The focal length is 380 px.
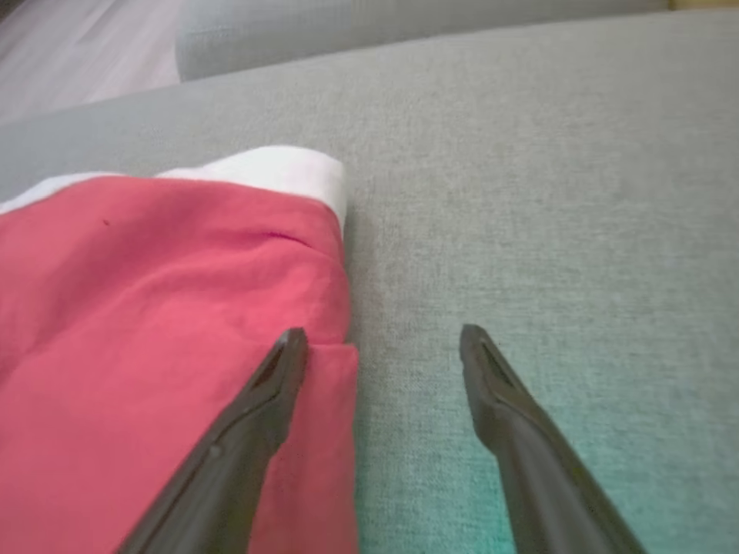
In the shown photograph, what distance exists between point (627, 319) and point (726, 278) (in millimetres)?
41

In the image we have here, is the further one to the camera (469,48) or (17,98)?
(17,98)

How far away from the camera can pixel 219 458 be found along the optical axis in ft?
0.223

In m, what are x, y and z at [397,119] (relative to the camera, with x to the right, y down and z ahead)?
(0.016, -0.089, 0.221)

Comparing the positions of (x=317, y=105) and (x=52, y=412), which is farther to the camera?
(x=317, y=105)

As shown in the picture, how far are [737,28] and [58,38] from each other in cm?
236.3

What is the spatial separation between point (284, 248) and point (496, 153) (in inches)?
4.78

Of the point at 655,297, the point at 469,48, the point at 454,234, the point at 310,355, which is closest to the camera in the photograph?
the point at 310,355

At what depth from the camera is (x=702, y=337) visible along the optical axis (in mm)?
121

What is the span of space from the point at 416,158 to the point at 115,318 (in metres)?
0.149

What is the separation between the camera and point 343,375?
0.108 meters

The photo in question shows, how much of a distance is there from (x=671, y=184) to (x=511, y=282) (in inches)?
3.36

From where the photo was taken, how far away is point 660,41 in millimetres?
227

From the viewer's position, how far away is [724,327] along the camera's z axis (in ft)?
0.399

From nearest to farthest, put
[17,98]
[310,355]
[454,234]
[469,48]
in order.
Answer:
1. [310,355]
2. [454,234]
3. [469,48]
4. [17,98]

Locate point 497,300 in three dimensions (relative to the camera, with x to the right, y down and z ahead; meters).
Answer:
(0.049, 0.009, 0.142)

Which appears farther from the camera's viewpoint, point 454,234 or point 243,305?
point 454,234

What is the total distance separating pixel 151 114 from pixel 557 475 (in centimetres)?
35.2

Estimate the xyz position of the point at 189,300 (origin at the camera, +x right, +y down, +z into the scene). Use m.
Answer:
(-0.058, 0.008, 0.123)

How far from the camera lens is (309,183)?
0.141 metres

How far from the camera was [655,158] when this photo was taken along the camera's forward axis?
169 mm

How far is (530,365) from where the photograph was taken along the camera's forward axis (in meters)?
0.127

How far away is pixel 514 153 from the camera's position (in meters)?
0.186
